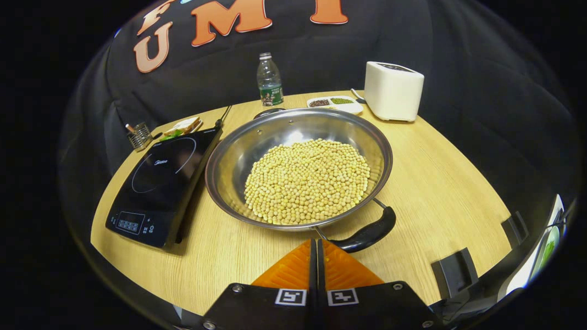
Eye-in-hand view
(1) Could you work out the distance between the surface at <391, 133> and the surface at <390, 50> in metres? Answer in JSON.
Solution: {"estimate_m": 0.571}
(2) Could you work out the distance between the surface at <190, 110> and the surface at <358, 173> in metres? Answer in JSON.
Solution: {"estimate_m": 0.831}
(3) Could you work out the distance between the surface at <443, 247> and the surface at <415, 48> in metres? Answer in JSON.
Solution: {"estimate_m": 0.878}
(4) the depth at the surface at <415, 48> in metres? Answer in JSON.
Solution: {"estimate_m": 0.480}
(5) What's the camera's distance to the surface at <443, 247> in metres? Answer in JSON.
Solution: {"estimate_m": 0.133}
